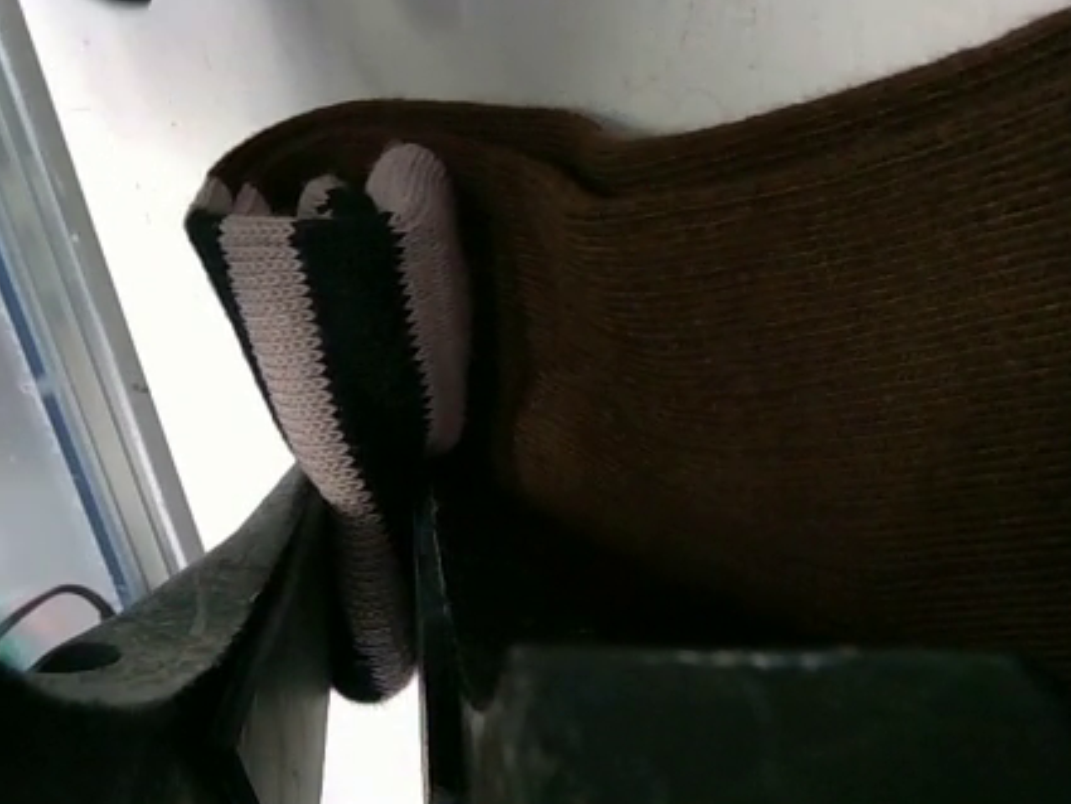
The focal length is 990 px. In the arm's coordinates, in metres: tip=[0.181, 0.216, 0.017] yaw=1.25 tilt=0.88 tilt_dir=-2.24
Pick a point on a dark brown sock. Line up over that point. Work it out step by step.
Dark brown sock: pixel (842, 364)
Spot straight below the gripper: (425, 443)
Gap right in the image ~ 0.060 m
Gap up in the image ~ 0.051 m
Image right, in the arm's axes = (cos(yaw), sin(yaw)) = (cos(1.25), sin(1.25)) = (0.315, 0.949)
Image up, in the arm's axes = (-sin(yaw), cos(yaw)) = (-0.949, 0.315)
Move = gap right * image right + gap up * image up = 0.060 * (0.315, 0.949) + 0.051 * (-0.949, 0.315) = (-0.029, 0.073) m
New position = tip + move = (0.181, 0.216) + (-0.029, 0.073) = (0.152, 0.289) m
Length of the move = sqrt((-0.029)**2 + 0.073**2) = 0.079 m
Lined up already (within 0.02 m)? 0.079 >= 0.02, so no
